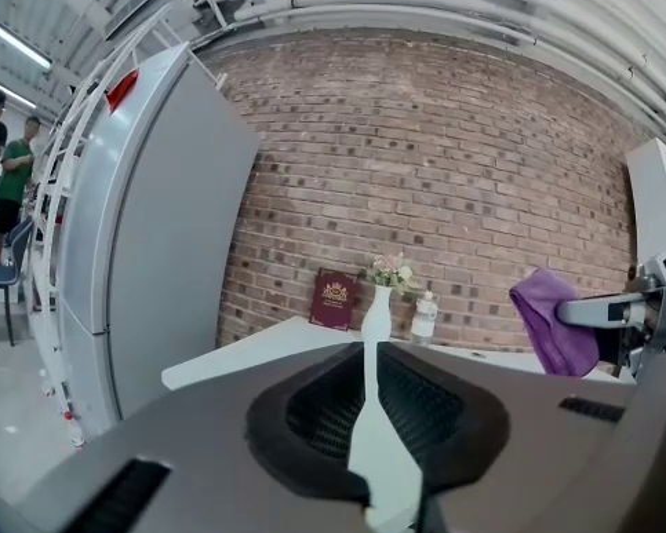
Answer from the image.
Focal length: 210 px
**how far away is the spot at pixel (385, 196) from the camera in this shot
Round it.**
That's 32 inches.

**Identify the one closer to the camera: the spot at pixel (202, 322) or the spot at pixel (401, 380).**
Going with the spot at pixel (401, 380).

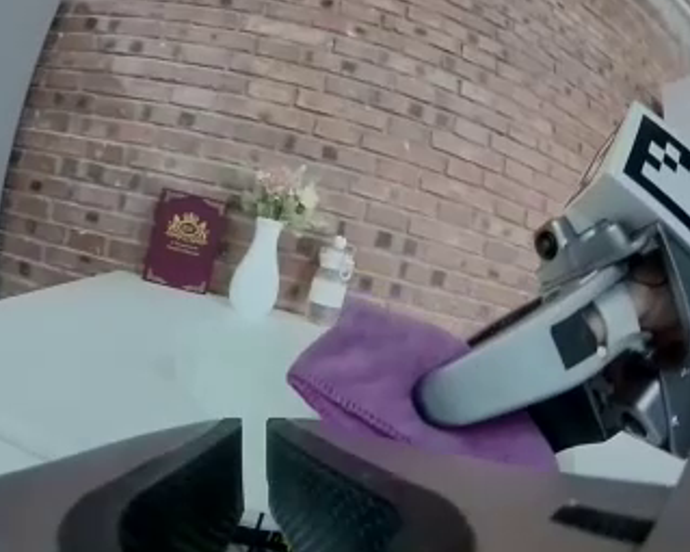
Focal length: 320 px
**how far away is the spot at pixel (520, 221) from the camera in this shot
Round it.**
That's 38 inches.

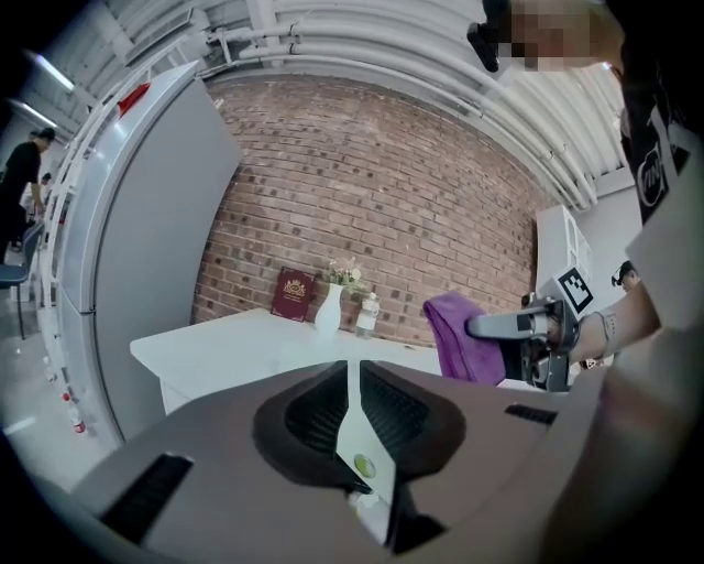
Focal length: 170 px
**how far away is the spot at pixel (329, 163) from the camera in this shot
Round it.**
That's 31 inches.

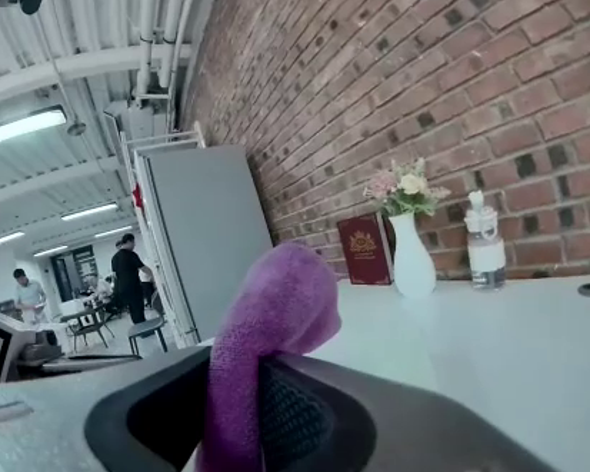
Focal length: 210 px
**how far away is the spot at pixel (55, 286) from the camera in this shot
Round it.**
That's 95 inches.

